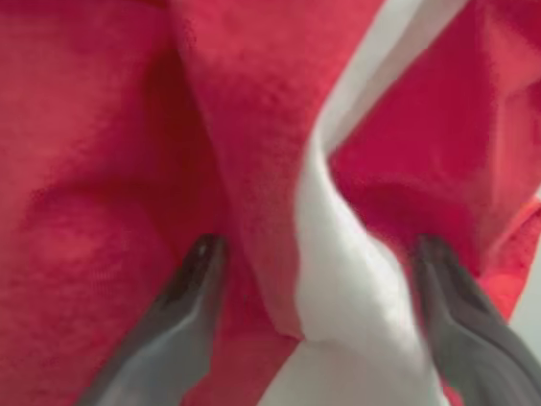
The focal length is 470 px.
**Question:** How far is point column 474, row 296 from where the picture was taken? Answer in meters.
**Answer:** 0.085 meters

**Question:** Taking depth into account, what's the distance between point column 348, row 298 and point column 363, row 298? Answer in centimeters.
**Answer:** 0.3 centimeters

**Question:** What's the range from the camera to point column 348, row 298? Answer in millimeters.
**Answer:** 92 millimeters

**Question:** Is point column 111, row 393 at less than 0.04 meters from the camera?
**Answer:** no

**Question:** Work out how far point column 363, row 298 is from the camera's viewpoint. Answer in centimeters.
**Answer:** 9.1 centimeters

